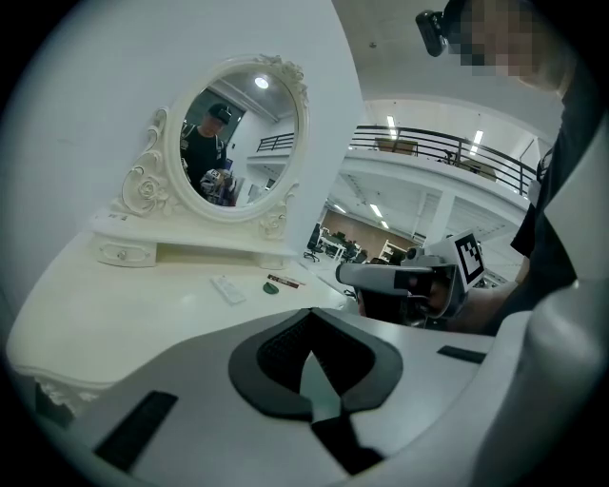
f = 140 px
1. Could you estimate how much farther the spot at (x=414, y=166) is from the camera than the spot at (x=361, y=296), in mm?
1829 millimetres
2. Depth of the spot at (x=356, y=141) from the viewer, in mm?
3034 millimetres
3. Could you estimate how far the spot at (x=382, y=184) is from the camera, in mm?
2965 millimetres
4. distance from the spot at (x=382, y=184) to the spot at (x=244, y=235), in mm?
3373 millimetres
5. how much deeper in the frame is the spot at (x=244, y=235) than the spot at (x=178, y=251)
Answer in mm.
189 millimetres
